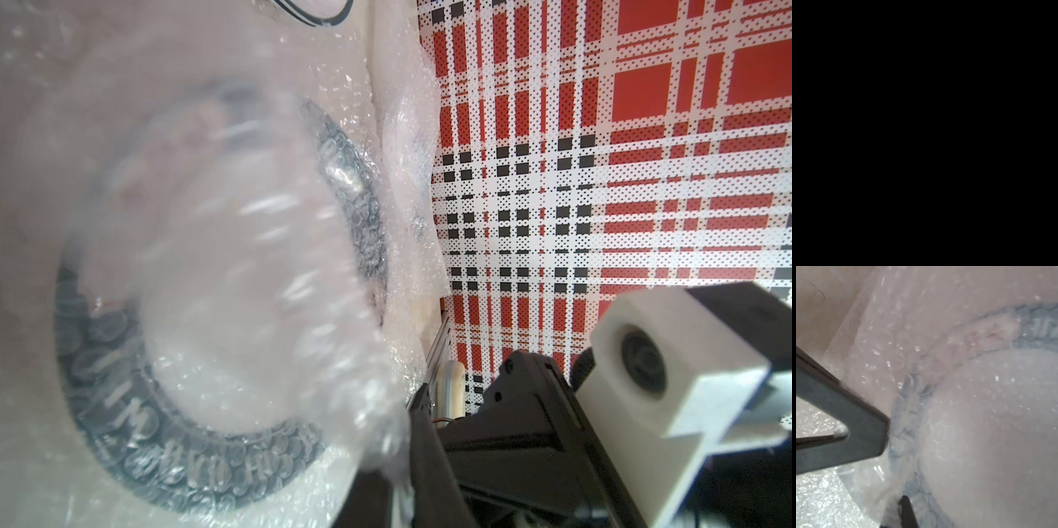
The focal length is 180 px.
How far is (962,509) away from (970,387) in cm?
10.0

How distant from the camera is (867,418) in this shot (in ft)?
0.246

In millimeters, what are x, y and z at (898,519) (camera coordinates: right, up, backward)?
(-12, -48, -75)

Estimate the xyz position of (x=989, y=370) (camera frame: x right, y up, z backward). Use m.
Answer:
(0.052, 0.021, -0.173)

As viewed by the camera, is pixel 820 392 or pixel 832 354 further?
pixel 832 354

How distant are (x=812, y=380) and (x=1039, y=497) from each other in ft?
0.568

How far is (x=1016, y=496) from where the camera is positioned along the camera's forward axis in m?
0.157

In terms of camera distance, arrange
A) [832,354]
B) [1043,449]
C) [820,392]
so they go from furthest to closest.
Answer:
1. [832,354]
2. [1043,449]
3. [820,392]

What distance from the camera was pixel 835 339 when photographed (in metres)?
0.235

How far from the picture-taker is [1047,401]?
161 mm

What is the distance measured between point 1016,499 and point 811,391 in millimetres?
165

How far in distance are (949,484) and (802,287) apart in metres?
0.348

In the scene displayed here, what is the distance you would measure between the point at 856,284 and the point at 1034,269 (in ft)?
0.670

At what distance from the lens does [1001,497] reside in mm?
159

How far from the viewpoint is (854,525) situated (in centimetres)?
17.9

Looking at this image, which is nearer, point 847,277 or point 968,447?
point 968,447

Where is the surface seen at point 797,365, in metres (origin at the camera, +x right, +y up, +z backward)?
(-0.050, 0.012, -0.064)

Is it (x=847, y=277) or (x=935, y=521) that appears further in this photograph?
(x=847, y=277)

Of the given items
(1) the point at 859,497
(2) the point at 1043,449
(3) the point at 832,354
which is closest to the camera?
(2) the point at 1043,449

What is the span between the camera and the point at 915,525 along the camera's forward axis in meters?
0.071

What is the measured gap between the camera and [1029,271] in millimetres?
185

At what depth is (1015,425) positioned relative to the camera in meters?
0.163

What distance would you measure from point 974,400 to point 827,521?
0.649 feet
